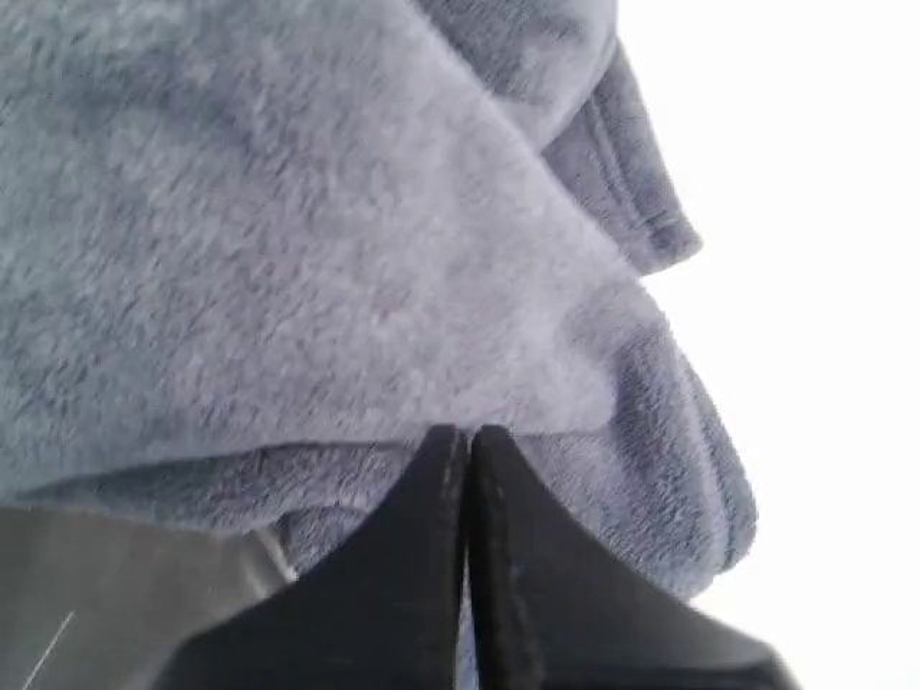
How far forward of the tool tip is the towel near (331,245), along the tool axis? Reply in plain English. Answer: About 3.9 cm.
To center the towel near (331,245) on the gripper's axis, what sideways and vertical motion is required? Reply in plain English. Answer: Correction is 2.7 cm left and 3.7 cm up.
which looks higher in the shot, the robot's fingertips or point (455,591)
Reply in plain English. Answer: The robot's fingertips are higher in the shot.
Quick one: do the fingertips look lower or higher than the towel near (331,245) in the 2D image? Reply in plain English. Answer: The fingertips are lower in the 2D image.
